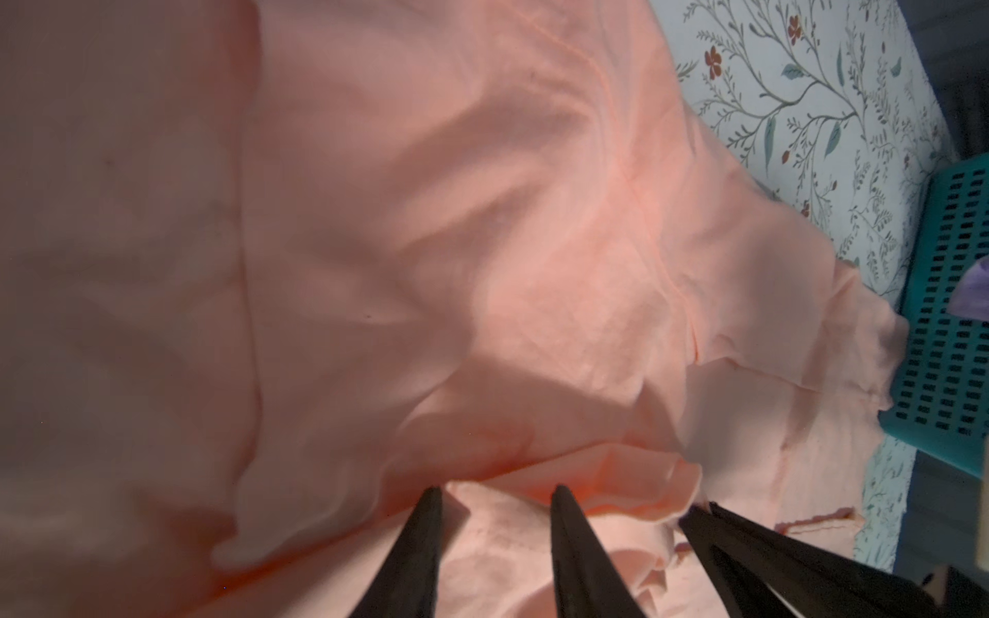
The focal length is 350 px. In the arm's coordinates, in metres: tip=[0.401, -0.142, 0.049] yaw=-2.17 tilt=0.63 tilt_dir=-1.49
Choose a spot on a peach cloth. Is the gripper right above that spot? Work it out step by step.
Peach cloth: pixel (393, 250)
Going straight down, the gripper lands at: (446, 458)
Gap right in the picture: about -0.018 m
Gap up in the picture: about 0.067 m
Picture right, in the arm's axes = (cos(yaw), sin(yaw)) = (cos(-2.17), sin(-2.17)) = (-0.564, -0.826)
Picture up, in the arm's axes = (-sin(yaw), cos(yaw)) = (0.826, -0.564)
Move = gap right * picture right + gap up * picture up = -0.018 * (-0.564, -0.826) + 0.067 * (0.826, -0.564) = (0.065, -0.023) m
Goal = tip + move = (0.401, -0.142) + (0.065, -0.023) = (0.466, -0.165) m
Length of the move = sqrt(0.065^2 + (-0.023)^2) = 0.069 m
Lined up (within 0.02 m)? 0.069 >= 0.02, so no
